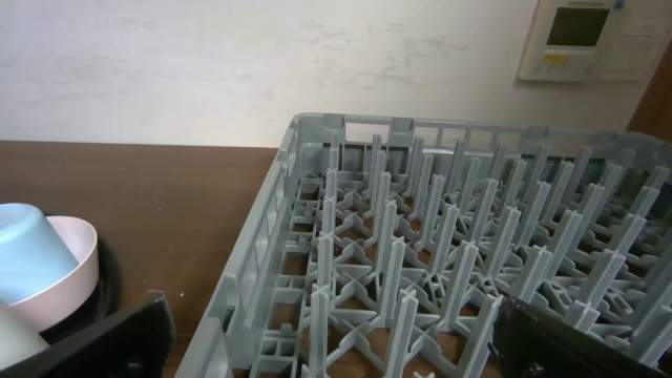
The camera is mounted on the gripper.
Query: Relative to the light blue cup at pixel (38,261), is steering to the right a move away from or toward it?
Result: Away from.
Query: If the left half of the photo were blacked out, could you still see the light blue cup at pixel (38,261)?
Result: No.
